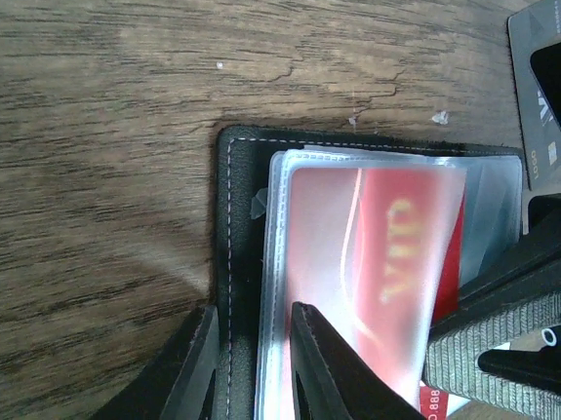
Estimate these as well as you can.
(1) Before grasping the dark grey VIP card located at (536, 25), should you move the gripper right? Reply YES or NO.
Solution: YES
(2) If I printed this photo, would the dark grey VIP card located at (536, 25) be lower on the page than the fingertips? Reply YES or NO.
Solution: NO.
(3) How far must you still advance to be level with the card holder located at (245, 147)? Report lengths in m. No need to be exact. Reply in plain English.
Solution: About 0.02 m.
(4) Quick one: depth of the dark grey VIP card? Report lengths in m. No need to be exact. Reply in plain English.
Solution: I'd say 0.18 m.
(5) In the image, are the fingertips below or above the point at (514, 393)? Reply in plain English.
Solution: In the image, the fingertips are above the point at (514, 393).
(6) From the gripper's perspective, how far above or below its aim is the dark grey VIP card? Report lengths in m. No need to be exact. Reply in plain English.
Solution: Jog 0.07 m up.
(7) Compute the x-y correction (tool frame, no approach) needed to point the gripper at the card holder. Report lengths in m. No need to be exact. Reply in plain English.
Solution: Approximately 0.00 m left and 0.04 m up.
